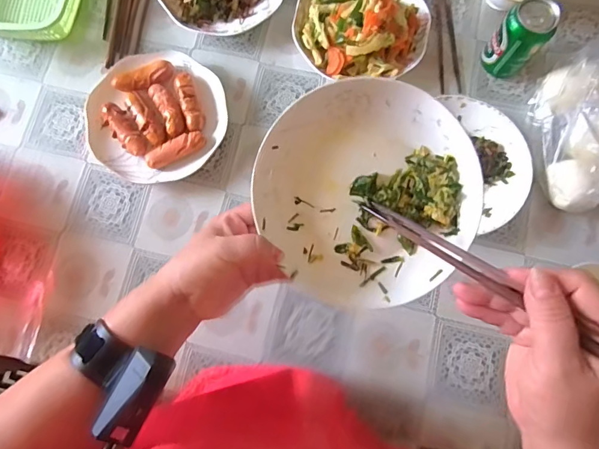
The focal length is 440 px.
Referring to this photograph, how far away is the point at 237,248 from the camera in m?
0.36

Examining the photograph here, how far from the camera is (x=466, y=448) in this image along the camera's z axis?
568mm

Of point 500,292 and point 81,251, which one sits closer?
point 500,292

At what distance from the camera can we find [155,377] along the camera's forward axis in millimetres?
324

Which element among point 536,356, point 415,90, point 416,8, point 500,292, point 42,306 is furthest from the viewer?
point 416,8

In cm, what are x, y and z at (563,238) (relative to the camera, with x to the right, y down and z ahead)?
(37.2, 1.8, 62.6)

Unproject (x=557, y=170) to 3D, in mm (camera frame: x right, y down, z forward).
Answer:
(344, -74, 590)

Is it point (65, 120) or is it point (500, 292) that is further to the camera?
point (65, 120)

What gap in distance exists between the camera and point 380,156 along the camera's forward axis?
1.327ft

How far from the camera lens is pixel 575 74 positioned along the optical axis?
0.58 m

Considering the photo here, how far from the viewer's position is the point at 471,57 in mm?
675

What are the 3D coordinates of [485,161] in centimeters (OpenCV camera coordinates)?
(26.2, -9.1, 62.1)

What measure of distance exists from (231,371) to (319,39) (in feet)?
1.56

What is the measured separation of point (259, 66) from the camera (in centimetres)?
67.7

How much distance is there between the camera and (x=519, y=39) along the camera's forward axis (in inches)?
23.07

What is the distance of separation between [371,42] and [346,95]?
10.79 inches

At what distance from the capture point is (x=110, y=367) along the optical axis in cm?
34.7

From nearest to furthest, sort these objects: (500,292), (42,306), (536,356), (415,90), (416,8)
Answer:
(536,356), (500,292), (415,90), (42,306), (416,8)

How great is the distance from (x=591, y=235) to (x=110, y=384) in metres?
0.64

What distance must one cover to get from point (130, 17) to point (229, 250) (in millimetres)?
530

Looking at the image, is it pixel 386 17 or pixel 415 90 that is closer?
pixel 415 90

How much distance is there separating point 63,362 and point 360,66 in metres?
0.53

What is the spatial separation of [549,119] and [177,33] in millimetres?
573
